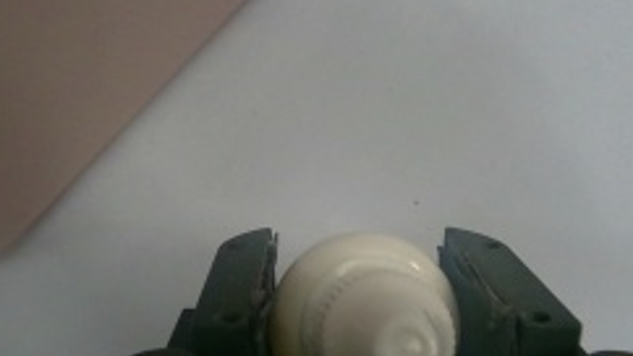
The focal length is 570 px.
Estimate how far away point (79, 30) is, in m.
0.14
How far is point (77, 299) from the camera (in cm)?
13.8
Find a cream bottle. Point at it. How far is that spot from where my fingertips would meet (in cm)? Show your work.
Where the fingertips would meet: at (355, 276), depth ≈ 11.2 cm
Cream bottle: at (362, 325), depth ≈ 7.6 cm
Forward = object depth − fingertip depth = 7.6 − 11.2 = -3.6 cm
Right of the fingertips ≈ -0.2 cm
Down from the fingertips ≈ 0.5 cm
Distance = √(forward² + right² + down²) = √((-3.6)² + (-0.2)² + 0.5²) = 3.6 cm
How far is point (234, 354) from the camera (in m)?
0.07
